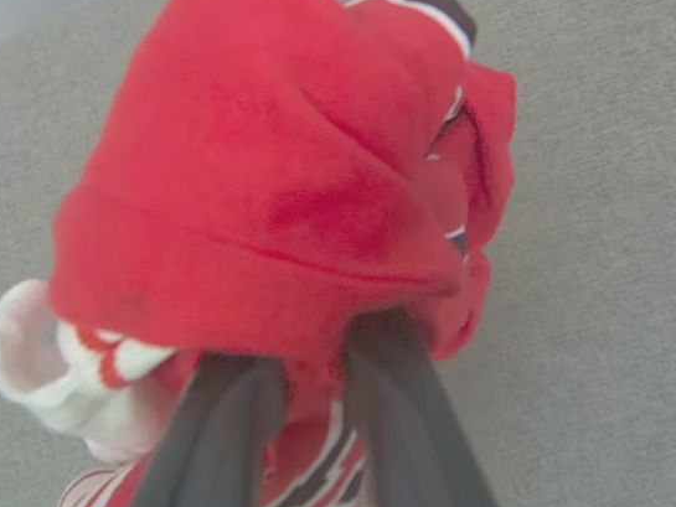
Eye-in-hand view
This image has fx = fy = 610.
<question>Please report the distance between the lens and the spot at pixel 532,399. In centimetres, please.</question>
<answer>approx. 25.1 centimetres</answer>
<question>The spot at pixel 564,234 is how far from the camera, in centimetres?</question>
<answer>approx. 25.9 centimetres</answer>
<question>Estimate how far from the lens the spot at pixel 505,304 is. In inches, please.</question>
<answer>approx. 10.2 inches</answer>
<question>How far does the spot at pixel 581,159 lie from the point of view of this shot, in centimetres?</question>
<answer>approx. 26.3 centimetres</answer>
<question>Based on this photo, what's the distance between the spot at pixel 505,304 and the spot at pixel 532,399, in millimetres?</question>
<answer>approx. 40 millimetres</answer>
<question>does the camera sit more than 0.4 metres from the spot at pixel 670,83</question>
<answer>no</answer>
